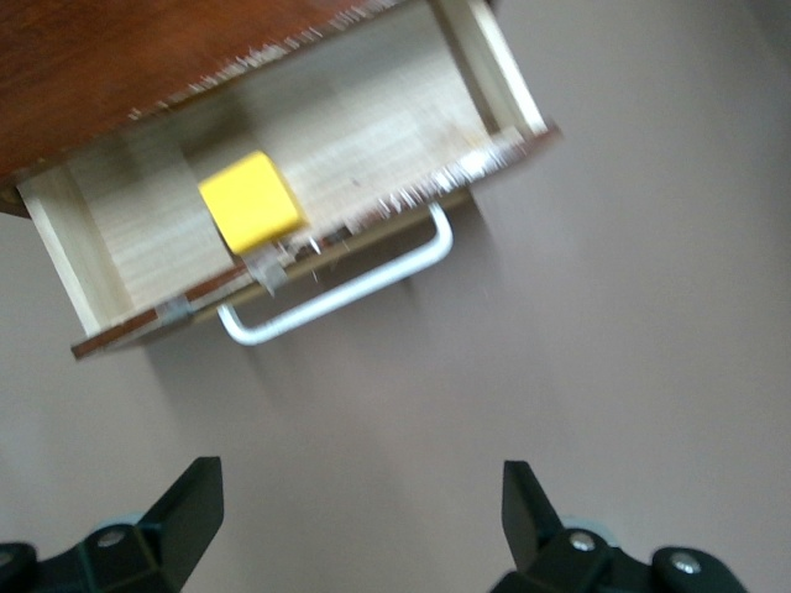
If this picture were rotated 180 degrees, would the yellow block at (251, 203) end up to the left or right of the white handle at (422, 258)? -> Right
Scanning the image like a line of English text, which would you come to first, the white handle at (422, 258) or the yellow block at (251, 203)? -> The yellow block
